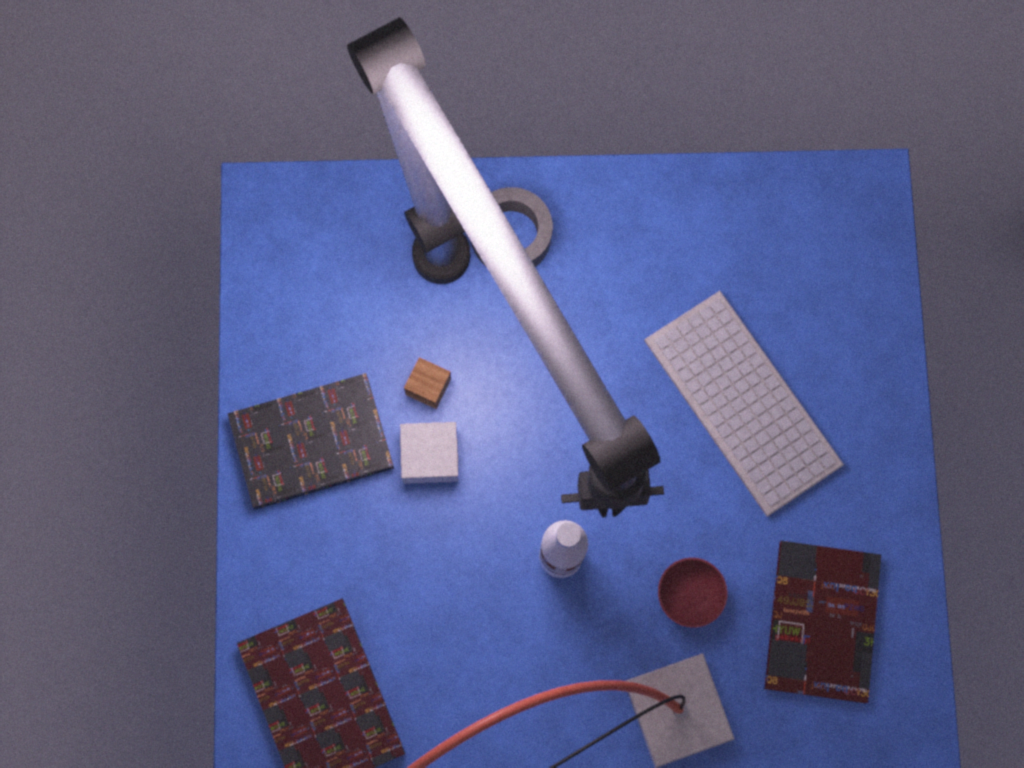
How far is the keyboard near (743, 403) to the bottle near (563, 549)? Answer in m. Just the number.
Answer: 0.39
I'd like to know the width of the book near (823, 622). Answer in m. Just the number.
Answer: 0.14
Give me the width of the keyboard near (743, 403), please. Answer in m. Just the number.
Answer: 0.13
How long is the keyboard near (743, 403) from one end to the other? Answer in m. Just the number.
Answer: 0.30
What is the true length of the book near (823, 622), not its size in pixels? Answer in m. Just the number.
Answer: 0.20
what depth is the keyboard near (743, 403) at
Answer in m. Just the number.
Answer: 2.29
